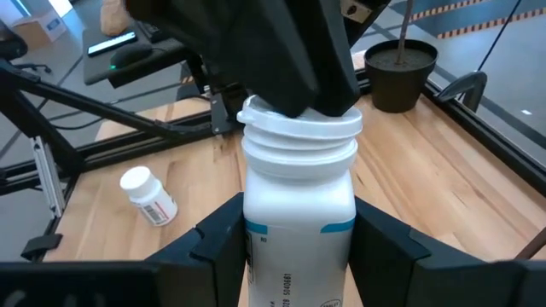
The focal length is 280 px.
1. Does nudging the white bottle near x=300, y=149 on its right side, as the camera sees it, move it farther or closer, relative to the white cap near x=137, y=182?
closer
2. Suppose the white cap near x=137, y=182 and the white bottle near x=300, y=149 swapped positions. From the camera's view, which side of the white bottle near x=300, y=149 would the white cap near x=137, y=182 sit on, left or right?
right
